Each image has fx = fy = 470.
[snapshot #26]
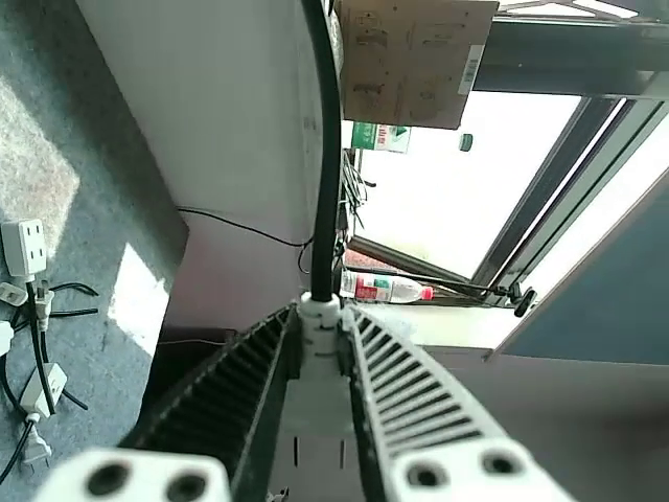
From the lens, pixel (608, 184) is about 1.175 meters away.
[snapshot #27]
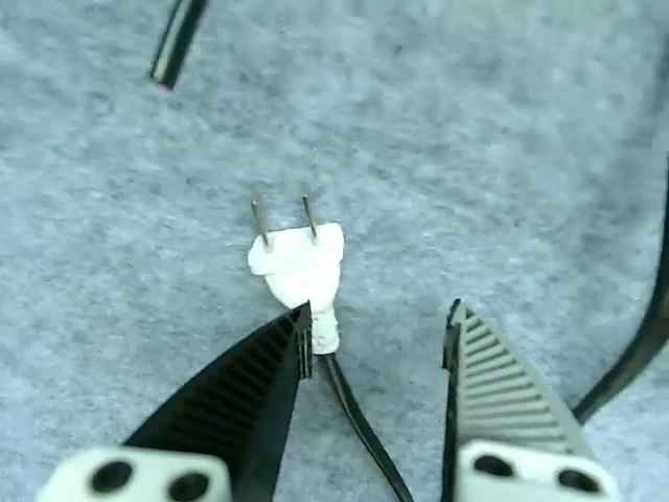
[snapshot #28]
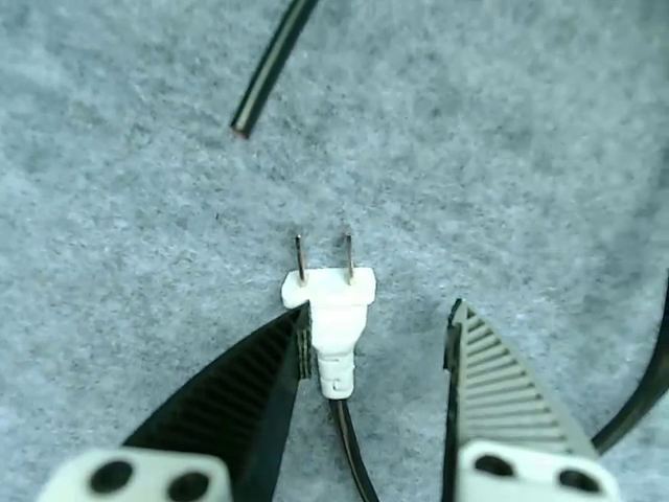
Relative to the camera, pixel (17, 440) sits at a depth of 0.165 meters.
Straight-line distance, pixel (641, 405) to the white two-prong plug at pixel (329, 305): 0.106 meters.
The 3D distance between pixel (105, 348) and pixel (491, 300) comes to 0.119 meters.
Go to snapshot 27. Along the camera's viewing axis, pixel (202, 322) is 0.148 meters out.
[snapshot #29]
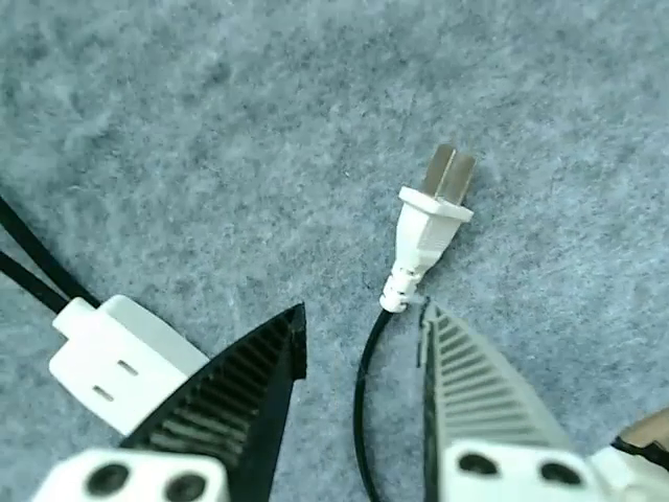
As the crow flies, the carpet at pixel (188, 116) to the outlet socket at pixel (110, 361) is 0.081 meters.
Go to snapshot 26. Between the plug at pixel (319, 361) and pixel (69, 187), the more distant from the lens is pixel (69, 187).
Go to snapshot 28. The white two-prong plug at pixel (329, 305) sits 0.134 meters from the camera.
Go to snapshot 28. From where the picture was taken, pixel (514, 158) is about 0.123 meters away.
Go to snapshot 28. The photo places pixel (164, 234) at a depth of 0.131 meters.
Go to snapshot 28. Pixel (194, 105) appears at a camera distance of 0.117 meters.
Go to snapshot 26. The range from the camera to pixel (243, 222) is 0.814 meters.
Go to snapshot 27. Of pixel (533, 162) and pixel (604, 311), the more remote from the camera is pixel (604, 311).
